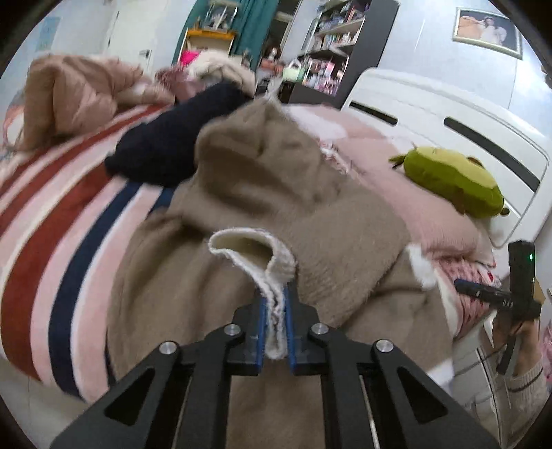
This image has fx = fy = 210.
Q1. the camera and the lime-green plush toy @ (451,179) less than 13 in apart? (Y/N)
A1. N.

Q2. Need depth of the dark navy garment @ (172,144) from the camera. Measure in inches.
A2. Approx. 11 in.

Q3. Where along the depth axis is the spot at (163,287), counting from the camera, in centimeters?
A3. Approx. 16 cm.

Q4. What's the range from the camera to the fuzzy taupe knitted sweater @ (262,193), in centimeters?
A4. Approx. 26 cm.

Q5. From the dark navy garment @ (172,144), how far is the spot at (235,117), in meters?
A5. Approx. 0.12 m.

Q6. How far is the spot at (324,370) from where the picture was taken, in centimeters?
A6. Approx. 6 cm.

